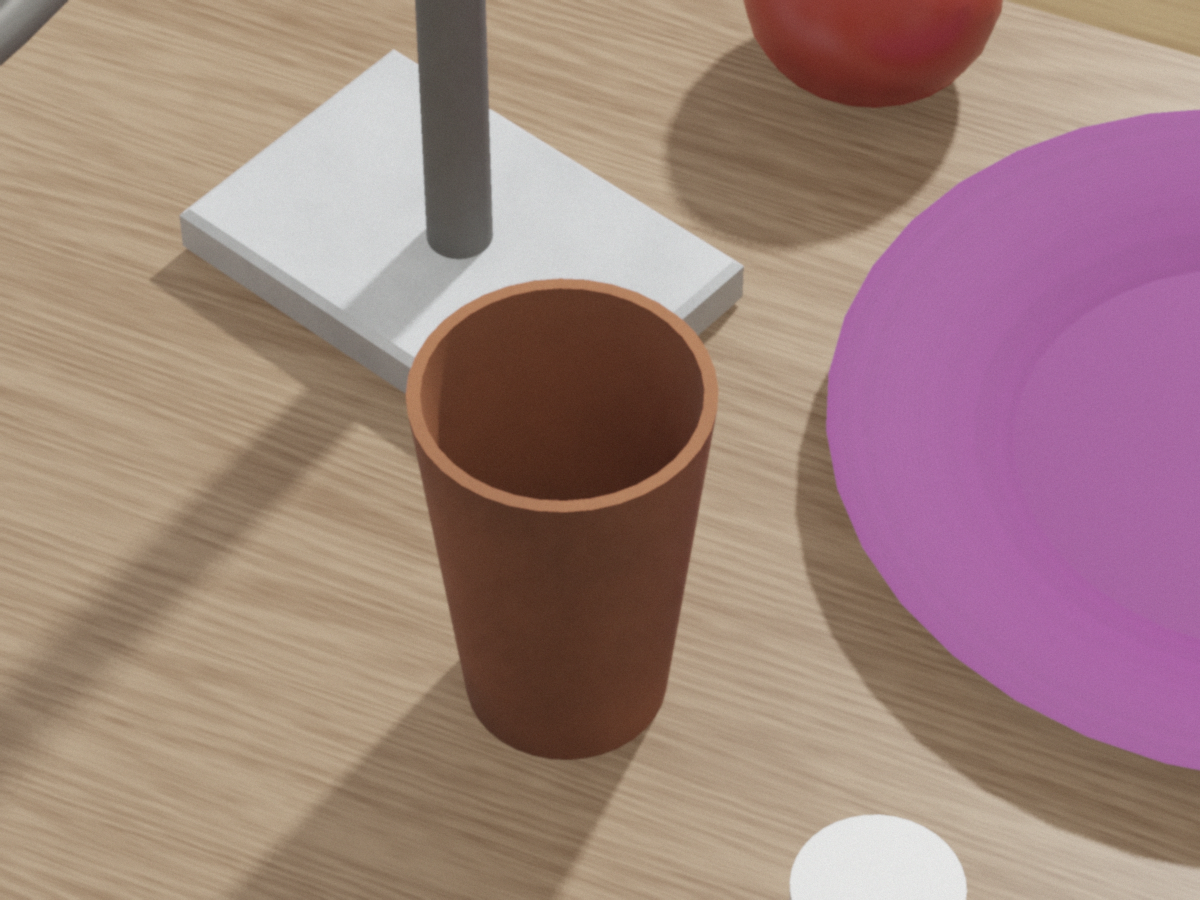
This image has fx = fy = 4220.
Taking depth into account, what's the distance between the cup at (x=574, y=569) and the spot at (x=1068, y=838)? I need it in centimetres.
~13.6 cm
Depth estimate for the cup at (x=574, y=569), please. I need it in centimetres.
~89.5 cm
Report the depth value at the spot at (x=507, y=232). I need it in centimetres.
~104.6 cm
